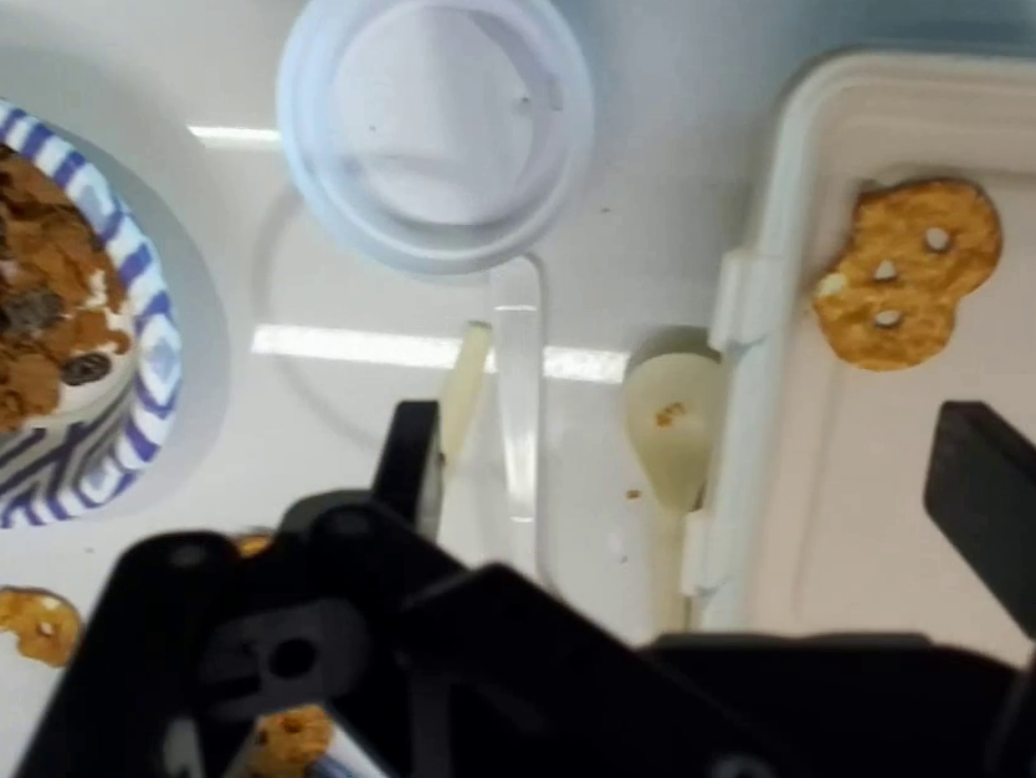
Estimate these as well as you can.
Looking at the cookie located at column 919, row 259, how wide is it? Reply in plain English.
Answer:
0.038 metres wide.
what length is the cookie located at column 919, row 259
Reply in plain English.
Answer:
Estimated 0.061 metres.
I'm wondering how far the bowl located at column 31, row 476 is from the spoon located at column 677, row 383. Reply in plain English.
Answer:
Around 0.222 metres.
